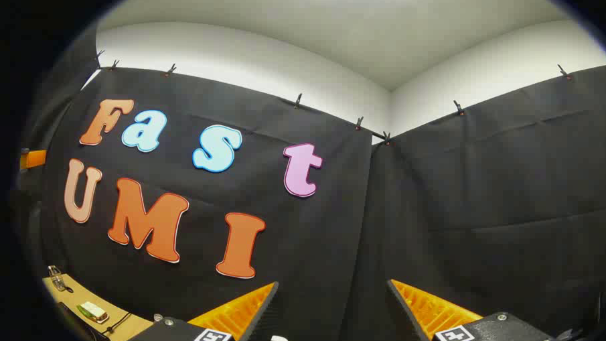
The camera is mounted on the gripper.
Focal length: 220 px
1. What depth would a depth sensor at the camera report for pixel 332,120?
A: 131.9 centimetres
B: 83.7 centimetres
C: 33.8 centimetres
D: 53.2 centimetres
A
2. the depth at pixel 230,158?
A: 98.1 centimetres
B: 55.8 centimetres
A
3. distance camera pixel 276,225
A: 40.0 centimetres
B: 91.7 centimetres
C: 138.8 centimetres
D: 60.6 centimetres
B
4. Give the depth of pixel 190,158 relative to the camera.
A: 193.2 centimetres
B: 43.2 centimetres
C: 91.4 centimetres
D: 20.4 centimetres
C
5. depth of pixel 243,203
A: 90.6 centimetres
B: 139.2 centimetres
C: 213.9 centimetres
A
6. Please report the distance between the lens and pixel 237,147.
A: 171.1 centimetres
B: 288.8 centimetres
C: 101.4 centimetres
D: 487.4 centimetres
C
